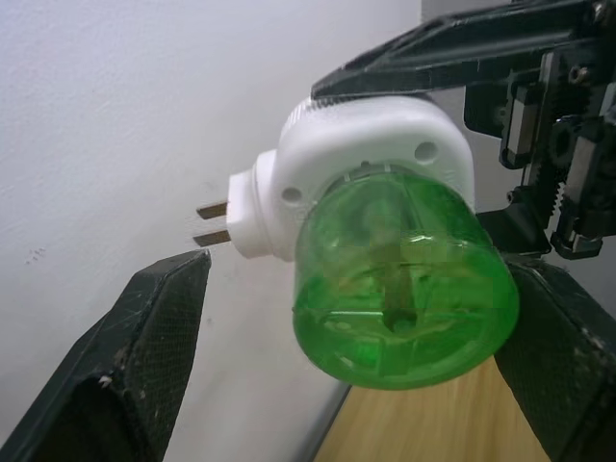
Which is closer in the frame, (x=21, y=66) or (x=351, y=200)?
(x=351, y=200)

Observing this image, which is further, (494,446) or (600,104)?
(494,446)

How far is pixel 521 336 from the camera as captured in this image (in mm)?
77

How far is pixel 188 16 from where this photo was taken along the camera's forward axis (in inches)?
9.22

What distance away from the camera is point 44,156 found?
0.566 feet

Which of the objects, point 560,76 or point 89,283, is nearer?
point 560,76

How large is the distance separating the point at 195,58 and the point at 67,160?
0.352ft

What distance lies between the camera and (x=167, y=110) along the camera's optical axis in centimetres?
22.8

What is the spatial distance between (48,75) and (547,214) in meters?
0.22

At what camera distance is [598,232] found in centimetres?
12.2

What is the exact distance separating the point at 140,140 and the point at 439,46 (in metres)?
0.18

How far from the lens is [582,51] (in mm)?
91

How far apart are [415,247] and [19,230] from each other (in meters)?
0.18

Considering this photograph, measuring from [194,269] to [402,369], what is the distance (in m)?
0.05

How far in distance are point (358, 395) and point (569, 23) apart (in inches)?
15.42

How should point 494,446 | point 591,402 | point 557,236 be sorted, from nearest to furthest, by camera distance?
point 591,402
point 557,236
point 494,446

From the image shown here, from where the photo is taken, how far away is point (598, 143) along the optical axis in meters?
0.10

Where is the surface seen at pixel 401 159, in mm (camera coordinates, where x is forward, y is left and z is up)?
(86, -21, 16)

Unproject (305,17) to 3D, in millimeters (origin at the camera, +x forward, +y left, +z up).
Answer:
(353, 2, 199)

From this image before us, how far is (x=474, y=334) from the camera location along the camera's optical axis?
75 mm

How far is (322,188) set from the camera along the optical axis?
9.0 centimetres

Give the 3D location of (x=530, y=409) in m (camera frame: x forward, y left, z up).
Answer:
(0.075, -0.044, -0.036)

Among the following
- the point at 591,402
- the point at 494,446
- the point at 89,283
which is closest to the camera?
the point at 591,402
